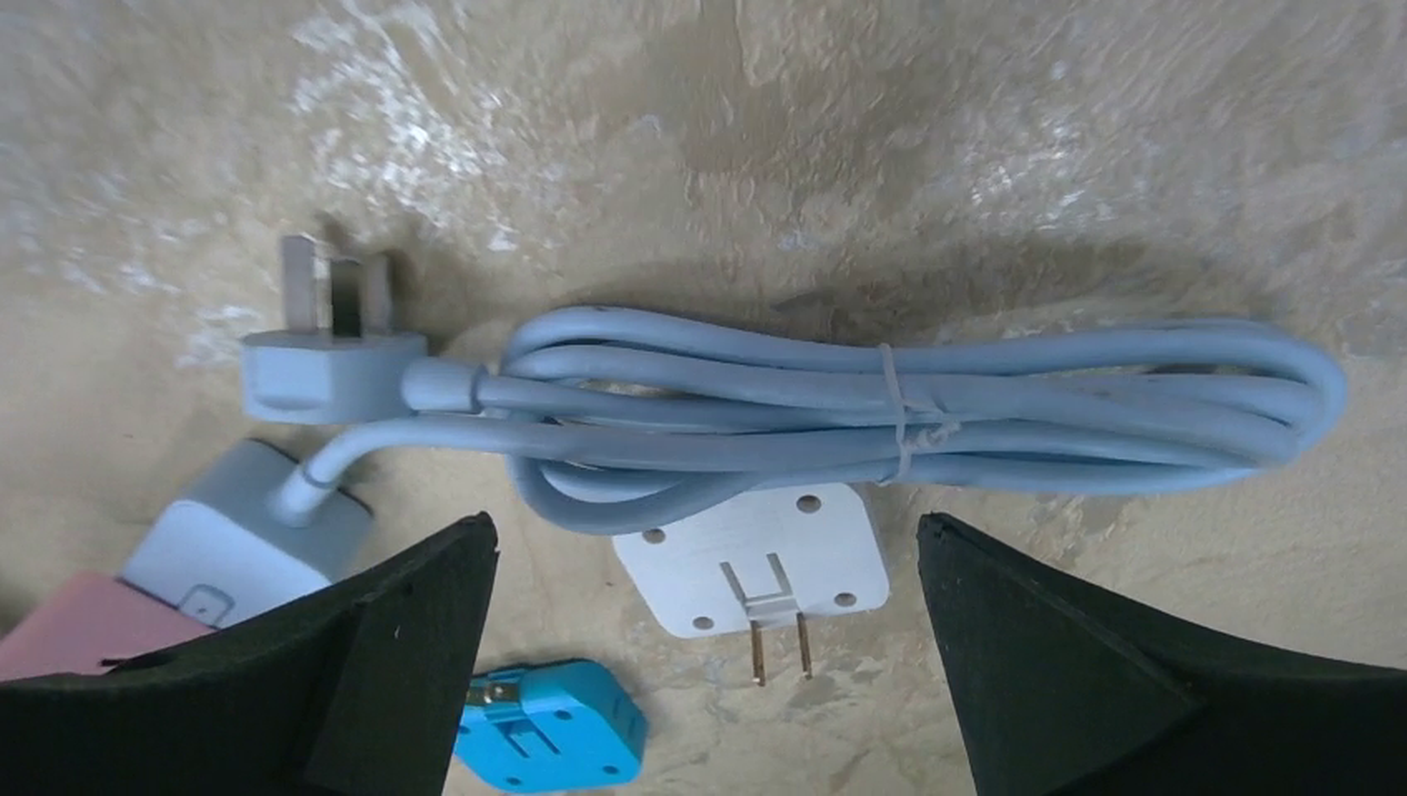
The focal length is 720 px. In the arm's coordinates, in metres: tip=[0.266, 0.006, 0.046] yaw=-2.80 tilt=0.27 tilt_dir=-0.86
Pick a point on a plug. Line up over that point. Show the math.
Plug: at (319, 372)
Going straight down, the gripper lands at: (710, 513)
Gap right in the image ≈ -0.077 m
Gap up in the image ≈ 0.033 m
Image right, in the arm's axes = (cos(yaw), sin(yaw)) = (cos(-2.80), sin(-2.80)) = (-0.942, -0.335)
Image up, in the arm's axes = (-sin(yaw), cos(yaw)) = (0.335, -0.942)
Move = gap right · image right + gap up · image up = -0.077 · (-0.942, -0.335) + 0.033 · (0.335, -0.942) = (0.084, -0.005) m
New position = tip + move = (0.266, 0.006) + (0.084, -0.005) = (0.350, 0.001) m
Length of the move = √(0.084² + (-0.005)²) = 0.084 m
Lined up before the move (within 0.02 m)? 0.084 ≥ 0.02, so no
